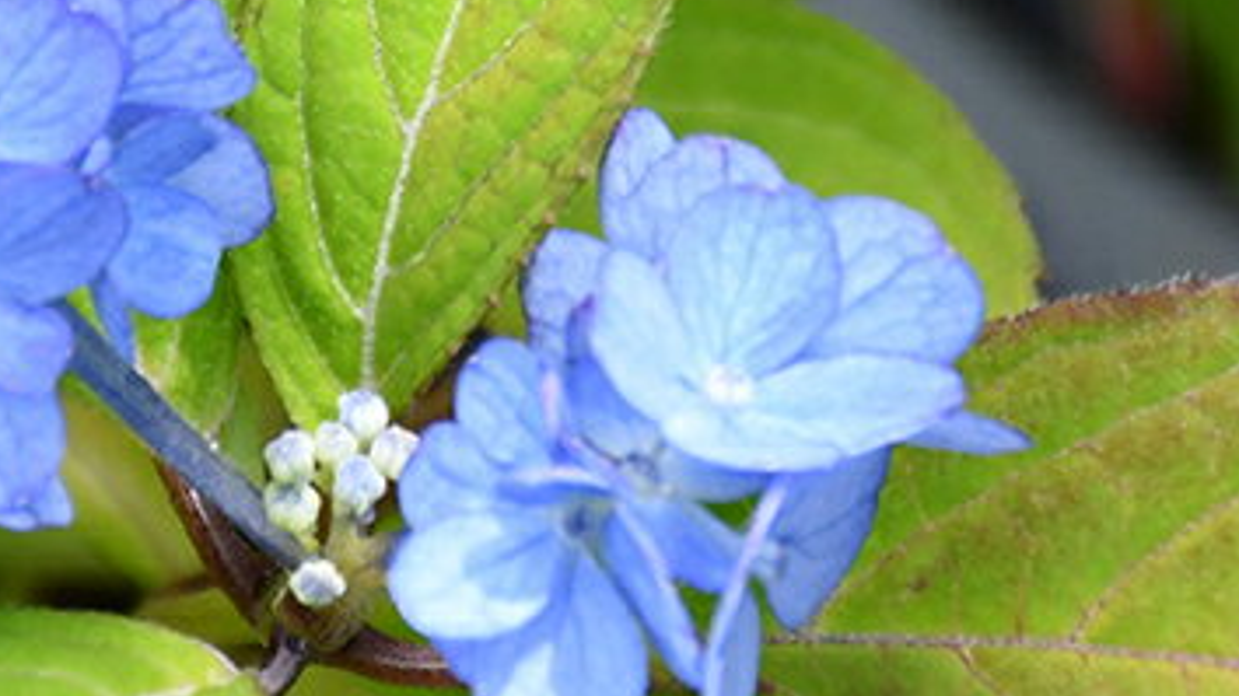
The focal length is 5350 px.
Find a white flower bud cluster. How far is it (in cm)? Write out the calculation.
Pixel: (337, 480)
Edge pixels: (292, 592), (369, 389)
Apparent size = sqrt((369 - 292)^2 + (592 - 389)^2) = 217 px
Real size ≈ 1.5 cm
Distance from the camera = focal length * real size / apparent size = 5350 * 1.5 / 217 = 37.0 cm
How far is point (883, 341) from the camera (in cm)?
34.4
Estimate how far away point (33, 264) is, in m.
0.335
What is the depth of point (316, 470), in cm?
37.7
